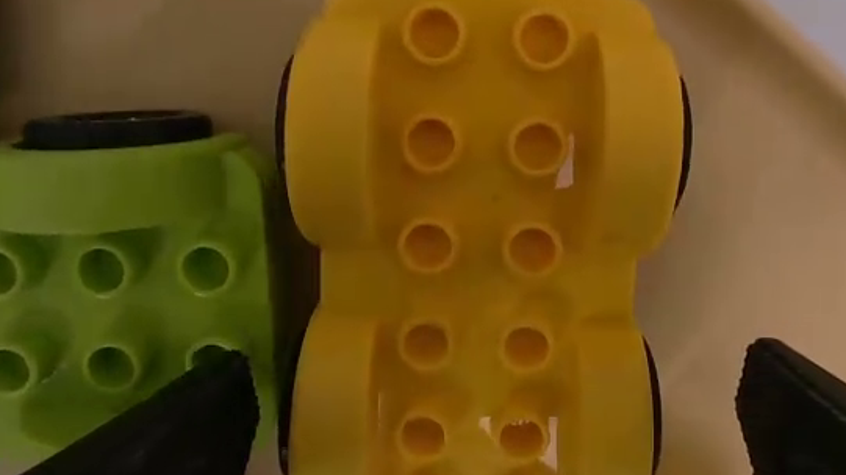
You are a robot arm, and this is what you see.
Pick the tan tray at <763, 200> as your reference: is the green wheeled block at <155, 316> to the left or to the right in the frame?

left

With this view, which vertical direction should the gripper go to line up with the tan tray at <763, 200>?

up

For the green wheeled block at <155, 316> to reach the tan tray at <763, 200>, which vertical direction in the image does it need to move?

up

